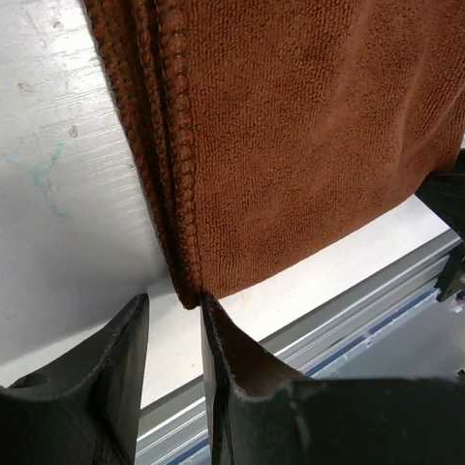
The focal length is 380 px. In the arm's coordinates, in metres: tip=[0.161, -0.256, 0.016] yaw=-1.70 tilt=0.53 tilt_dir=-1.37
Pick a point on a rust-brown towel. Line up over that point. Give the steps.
Rust-brown towel: at (283, 121)
Where the gripper would land: (175, 297)
Gap right in the picture ≈ 0.039 m
Gap up in the picture ≈ 0.066 m
Picture right, in the arm's axes = (cos(yaw), sin(yaw)) = (cos(-1.70), sin(-1.70)) = (-0.129, -0.992)
Picture up, in the arm's axes = (-sin(yaw), cos(yaw)) = (0.992, -0.129)
Move = gap right × picture right + gap up × picture up = 0.039 × (-0.129, -0.992) + 0.066 × (0.992, -0.129) = (0.060, -0.047) m
New position = tip + move = (0.161, -0.256) + (0.060, -0.047) = (0.221, -0.303) m
Length of the move = √(0.060² + (-0.047)²) = 0.076 m
Lined up already (within 0.02 m)? 0.076 ≥ 0.02, so no
